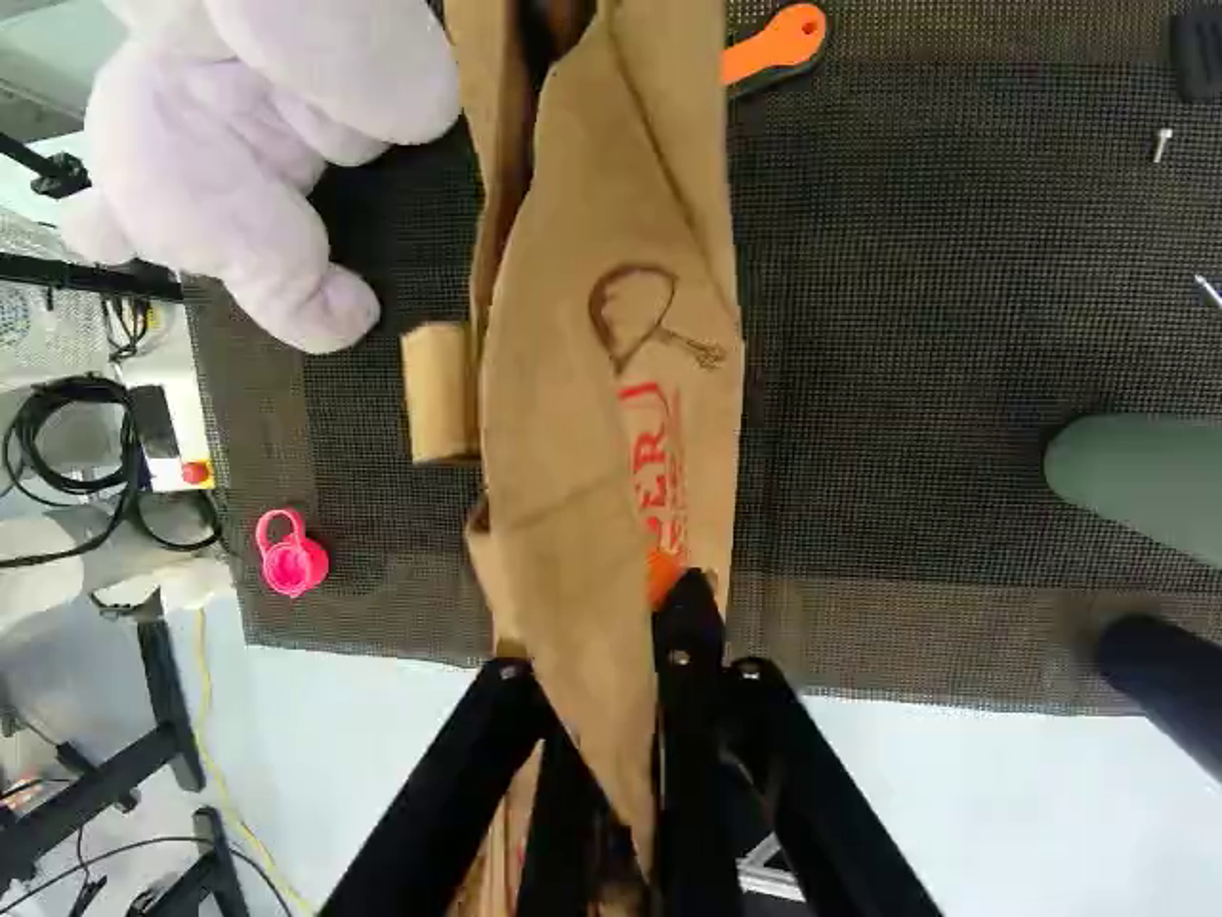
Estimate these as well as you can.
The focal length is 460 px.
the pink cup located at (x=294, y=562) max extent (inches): 3.2
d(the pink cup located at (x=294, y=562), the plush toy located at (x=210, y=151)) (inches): 13.1
